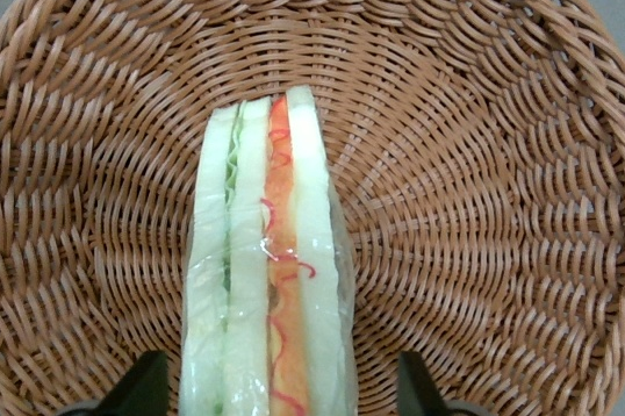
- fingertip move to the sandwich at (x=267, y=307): 4 millimeters left, then 29 millimeters up, then 20 millimeters back
